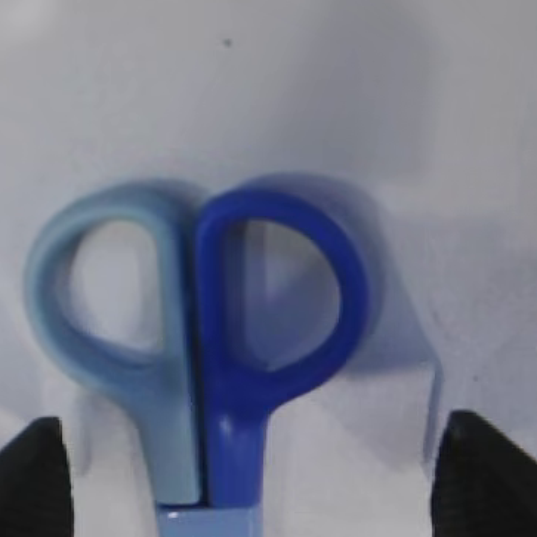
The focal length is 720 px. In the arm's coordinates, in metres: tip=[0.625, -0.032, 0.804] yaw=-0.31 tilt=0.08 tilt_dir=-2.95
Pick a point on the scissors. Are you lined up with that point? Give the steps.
Scissors: pixel (209, 340)
Where the gripper would land: (247, 435)
Error right in the picture: about -0.006 m
Error up in the picture: about 0.020 m
Picture right, in the arm's axes = (cos(yaw), sin(yaw)) = (cos(-0.31), sin(-0.31)) = (0.952, -0.305)
Picture up, in the arm's axes = (-sin(yaw), cos(yaw)) = (0.305, 0.952)
Move = error right * picture right + error up * picture up = -0.006 * (0.952, -0.305) + 0.020 * (0.305, 0.952) = (0.000, 0.021) m
Goal = tip + move = (0.625, -0.032) + (0.000, 0.021) = (0.625, -0.011) m
Distance to move = sqrt(0.000^2 + 0.021^2) = 0.021 m
Lined up (within 0.02 m)? 0.021 >= 0.02, so no
